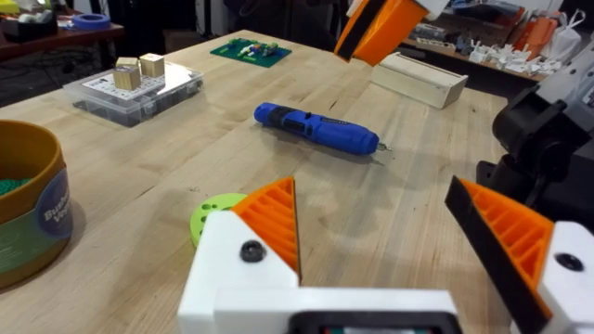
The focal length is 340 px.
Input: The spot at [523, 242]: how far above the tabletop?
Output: Approx. 0.22 m.
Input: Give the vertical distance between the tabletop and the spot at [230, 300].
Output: Approx. 0.22 m.
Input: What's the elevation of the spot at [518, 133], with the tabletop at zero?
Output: Approx. 0.12 m.
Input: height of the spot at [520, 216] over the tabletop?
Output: Approx. 0.22 m.
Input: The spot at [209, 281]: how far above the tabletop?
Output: Approx. 0.21 m.
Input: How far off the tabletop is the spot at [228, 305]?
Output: Approx. 0.22 m.
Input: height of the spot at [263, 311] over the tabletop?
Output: Approx. 0.22 m.
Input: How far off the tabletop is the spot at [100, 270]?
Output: Approx. 0.00 m.
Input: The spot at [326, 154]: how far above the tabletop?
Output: Approx. 0.00 m.
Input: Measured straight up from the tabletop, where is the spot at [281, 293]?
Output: Approx. 0.22 m.
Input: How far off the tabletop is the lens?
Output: Approx. 0.28 m.
